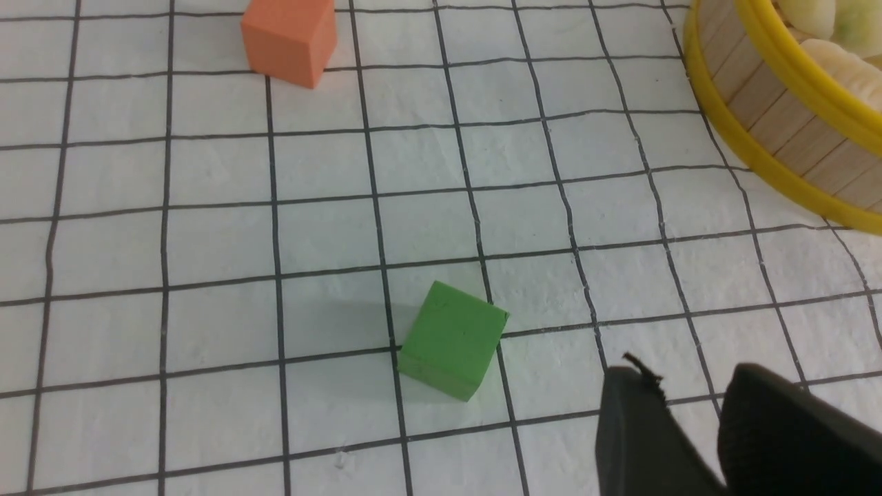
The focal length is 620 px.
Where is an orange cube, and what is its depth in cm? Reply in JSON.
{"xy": [289, 26], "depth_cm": 30.4}
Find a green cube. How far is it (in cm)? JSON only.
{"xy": [451, 342], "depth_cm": 24.9}
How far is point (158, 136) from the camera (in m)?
0.309
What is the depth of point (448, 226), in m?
0.309
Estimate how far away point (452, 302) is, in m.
0.256
